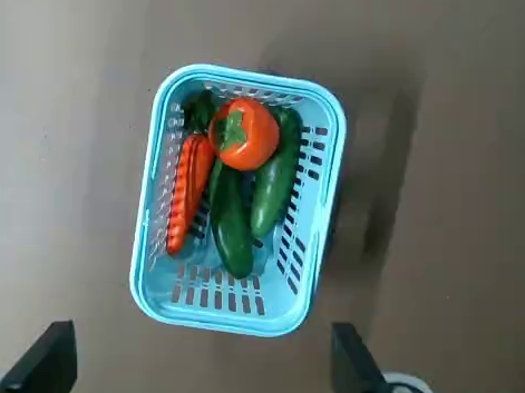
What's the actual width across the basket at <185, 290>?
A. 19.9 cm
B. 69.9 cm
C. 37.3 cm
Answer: A
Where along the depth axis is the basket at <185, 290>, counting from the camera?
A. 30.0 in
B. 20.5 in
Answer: B
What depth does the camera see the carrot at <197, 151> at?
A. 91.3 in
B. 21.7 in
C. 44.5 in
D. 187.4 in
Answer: B
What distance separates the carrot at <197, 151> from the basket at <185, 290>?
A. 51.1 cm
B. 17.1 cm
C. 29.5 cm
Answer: B
